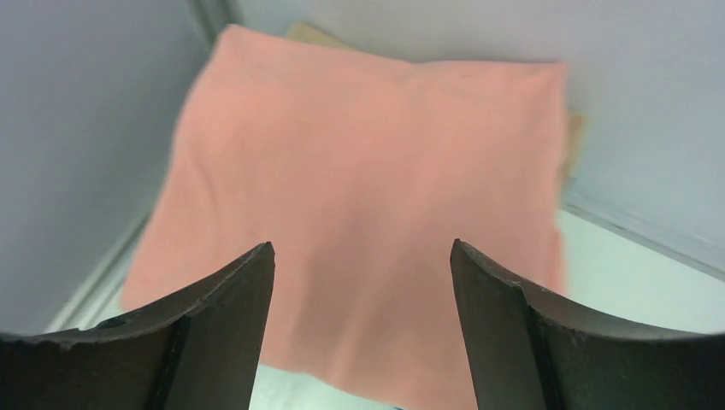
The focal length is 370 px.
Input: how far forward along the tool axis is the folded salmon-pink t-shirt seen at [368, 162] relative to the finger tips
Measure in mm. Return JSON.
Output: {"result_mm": 107}
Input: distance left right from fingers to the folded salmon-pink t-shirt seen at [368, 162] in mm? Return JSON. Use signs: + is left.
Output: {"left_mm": -2}
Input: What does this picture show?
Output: A pink cloth lies draped over something tan inside a pale, walled space, with two black gripper fingers in the foreground.
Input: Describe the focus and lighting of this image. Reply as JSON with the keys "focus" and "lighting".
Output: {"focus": "soft and blurry beyond the gripper fingers", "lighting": "bright and even"}
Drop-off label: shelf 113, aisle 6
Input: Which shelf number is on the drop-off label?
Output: Shelf 113
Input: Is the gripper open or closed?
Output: The gripper is open.
